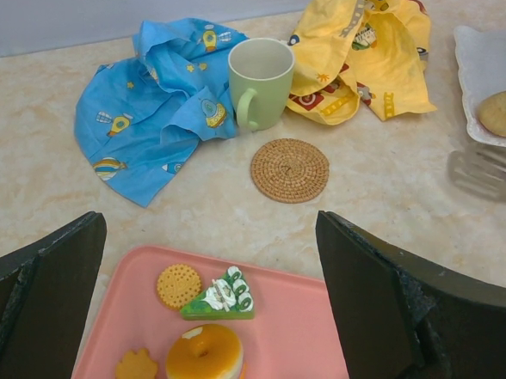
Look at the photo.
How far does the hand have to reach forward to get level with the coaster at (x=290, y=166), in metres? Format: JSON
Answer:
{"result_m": 0.232}
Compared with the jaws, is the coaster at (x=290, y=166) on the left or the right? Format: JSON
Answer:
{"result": "right"}
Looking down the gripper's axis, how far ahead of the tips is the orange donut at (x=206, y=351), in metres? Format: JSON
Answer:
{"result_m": 0.008}
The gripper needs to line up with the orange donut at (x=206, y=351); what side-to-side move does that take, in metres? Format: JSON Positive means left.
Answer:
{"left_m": 0.002}
